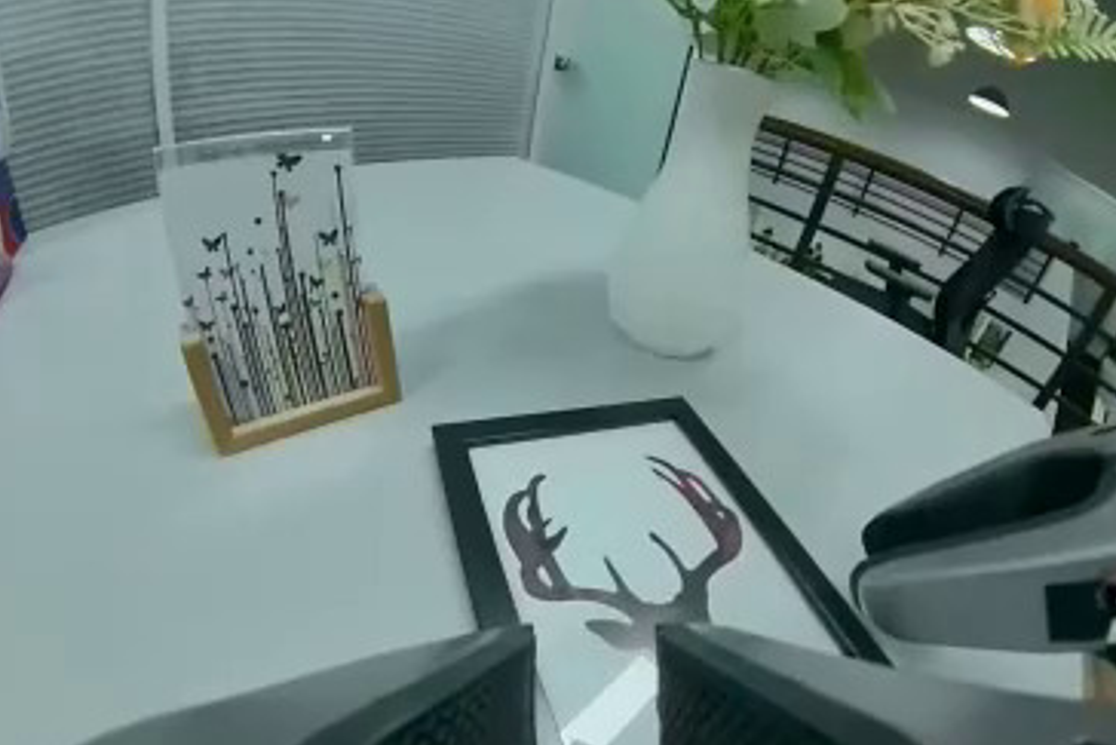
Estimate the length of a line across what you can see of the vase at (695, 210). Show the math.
Physical span ~ 7.6 cm
Edge pixels: (638, 201), (747, 219)
Span in pixels = sqrt((747 - 638)**2 + (219 - 201)**2) = 110 px
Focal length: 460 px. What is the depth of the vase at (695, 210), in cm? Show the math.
Distance from the camera = focal length * physical span / span in pixels = 460 * 7.6 / 110 = 31.8 cm
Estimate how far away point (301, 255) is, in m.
0.197
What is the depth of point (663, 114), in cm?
208.2
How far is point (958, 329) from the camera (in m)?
1.288
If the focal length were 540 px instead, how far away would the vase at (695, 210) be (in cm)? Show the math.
Distance from the camera = focal length * physical span / span in pixels = 540 * 7.6 / 110 = 37.3 cm
